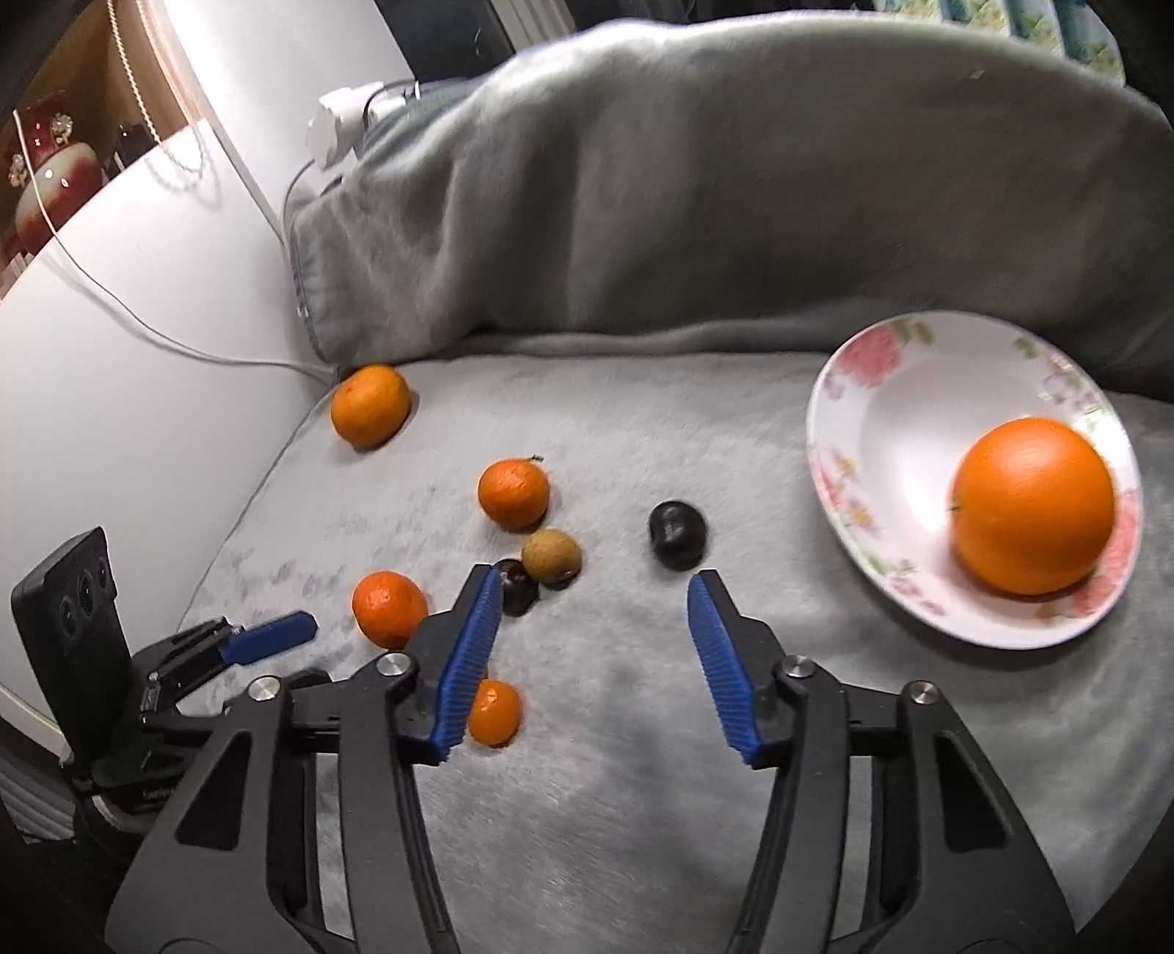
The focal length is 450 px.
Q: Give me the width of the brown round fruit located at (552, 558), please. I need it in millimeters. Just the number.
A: 27
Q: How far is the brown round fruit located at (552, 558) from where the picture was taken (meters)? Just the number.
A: 0.19
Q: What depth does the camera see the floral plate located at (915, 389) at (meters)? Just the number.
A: 0.18
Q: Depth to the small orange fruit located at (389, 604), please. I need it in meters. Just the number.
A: 0.19
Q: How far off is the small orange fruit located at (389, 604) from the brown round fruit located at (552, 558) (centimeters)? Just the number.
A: 8
